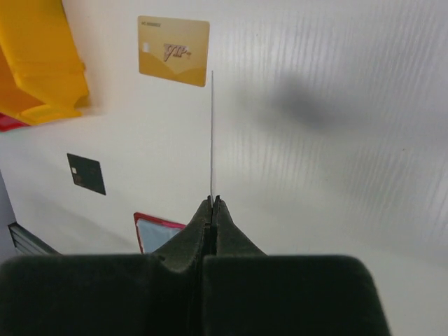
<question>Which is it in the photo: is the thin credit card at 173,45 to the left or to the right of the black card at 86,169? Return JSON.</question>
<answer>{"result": "right"}</answer>
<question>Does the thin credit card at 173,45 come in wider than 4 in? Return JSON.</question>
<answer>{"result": false}</answer>
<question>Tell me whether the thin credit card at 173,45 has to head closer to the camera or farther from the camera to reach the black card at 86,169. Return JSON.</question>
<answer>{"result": "farther"}</answer>
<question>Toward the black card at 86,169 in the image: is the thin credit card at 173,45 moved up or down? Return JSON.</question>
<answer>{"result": "down"}</answer>
